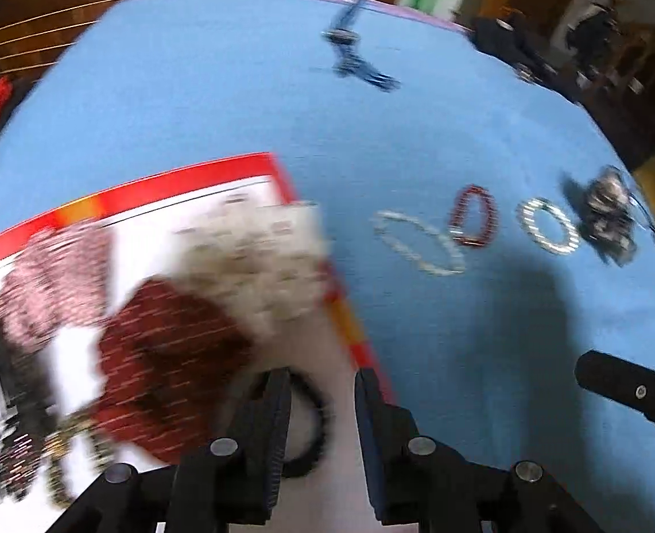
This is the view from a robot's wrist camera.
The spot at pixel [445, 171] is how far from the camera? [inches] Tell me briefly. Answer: Roughly 11.9 inches.
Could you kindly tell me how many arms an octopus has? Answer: Eight arms
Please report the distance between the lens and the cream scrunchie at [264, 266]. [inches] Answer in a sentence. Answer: It's roughly 6.9 inches from the lens.
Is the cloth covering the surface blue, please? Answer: Yes, it is blue.
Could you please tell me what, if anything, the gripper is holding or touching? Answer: The gripper doesn't appear to be holding anything, though a black ring-shaped item lies just behind one of its fingers.
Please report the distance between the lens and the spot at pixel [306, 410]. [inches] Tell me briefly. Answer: About 7.0 inches.
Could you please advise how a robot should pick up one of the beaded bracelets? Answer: Gently, without pulling on the beads
